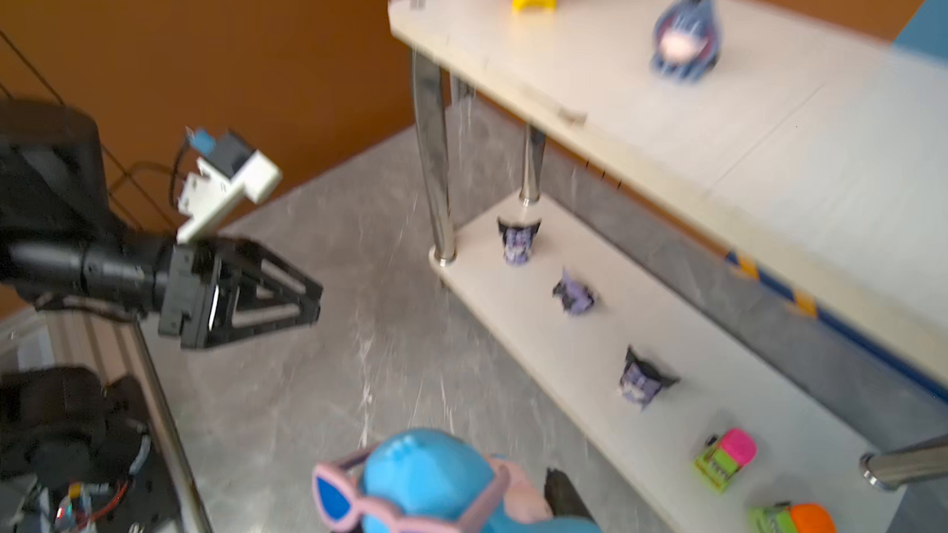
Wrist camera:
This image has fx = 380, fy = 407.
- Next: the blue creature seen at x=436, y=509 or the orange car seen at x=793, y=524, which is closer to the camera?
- the blue creature
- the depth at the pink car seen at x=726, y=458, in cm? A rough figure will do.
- approximately 34 centimetres
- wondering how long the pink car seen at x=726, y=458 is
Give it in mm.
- approximately 53 millimetres
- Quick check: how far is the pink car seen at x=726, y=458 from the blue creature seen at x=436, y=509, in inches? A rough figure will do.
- approximately 15 inches
